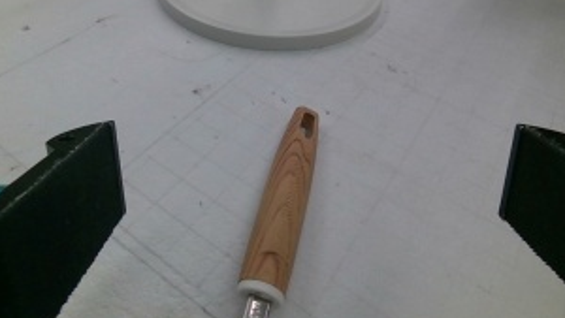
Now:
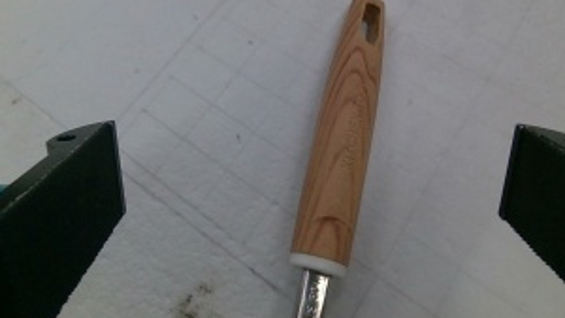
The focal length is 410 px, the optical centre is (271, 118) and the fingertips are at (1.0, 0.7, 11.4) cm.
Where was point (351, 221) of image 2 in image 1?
[288, 257]
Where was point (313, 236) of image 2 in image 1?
[257, 265]
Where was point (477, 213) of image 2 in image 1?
[390, 267]
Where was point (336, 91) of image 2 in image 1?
[279, 166]
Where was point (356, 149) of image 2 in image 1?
[294, 206]
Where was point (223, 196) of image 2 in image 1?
[184, 248]
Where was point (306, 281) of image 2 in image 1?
[249, 305]
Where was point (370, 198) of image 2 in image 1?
[305, 252]
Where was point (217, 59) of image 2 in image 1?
[189, 147]
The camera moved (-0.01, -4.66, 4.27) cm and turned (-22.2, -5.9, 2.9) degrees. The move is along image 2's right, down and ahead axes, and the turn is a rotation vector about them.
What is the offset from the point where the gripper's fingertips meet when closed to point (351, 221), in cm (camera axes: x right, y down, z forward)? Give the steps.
In image 1: (288, 257)
Lens distortion: small
With the camera's turn undone = (288, 257) rotated by (22.2, 5.9, -2.9) degrees = (332, 92)
Disparity in y = 92 - 221 = -129 px
Pixels from centre = 92 - 118 = -26 px
Depth = (focal length * move down - pixels from centre * move ahead) / disparity = (410 * (-4.66) - (-26) * 4.27) / (-129) = (-1910.6 - (-111.02)) / (-129) = -1799.58 / (-129) = 14.0 cm
Right of the camera = (x - centre x) * depth / focal length = (351 - 271) * 14.0 / 410 = 2.7 cm
Down from the camera = (y - centre y) * depth / focal length = (221 - 118) * 14.0 / 410 = 3.5 cm
From the fingertips = (right, down, depth) - fingertips = (2.7, 3.5, 14.0) - (1.0, 0.7, 11.4) = (1.7, 2.8, 2.6) cm
Between the fingers? no
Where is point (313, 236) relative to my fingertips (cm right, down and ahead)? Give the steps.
In image 1: (257, 265)
Lens distortion: small
With the camera's turn undone = (257, 265) rotated by (22.2, 5.9, -2.9) degrees = (302, 100)
Disparity in y = 100 - 236 = -136 px
Pixels from centre = 100 - 118 = -18 px
Depth = (focal length * move down - pixels from centre * move ahead) / disparity = (410 * (-4.66) - (-18) * 4.27) / (-136) = (-1910.6 - (-76.86)) / (-136) = -1833.74 / (-136) = 13.5 cm
Right of the camera = (x - centre x) * depth / focal length = (313 - 271) * 13.5 / 410 = 1.4 cm
Down from the camera = (y - centre y) * depth / focal length = (236 - 118) * 13.5 / 410 = 3.9 cm
From the fingertips = (right, down, depth) - fingertips = (1.4, 3.9, 13.5) - (1.0, 0.7, 11.4) = (0.4, 3.2, 2.1) cm
Between the fingers? no
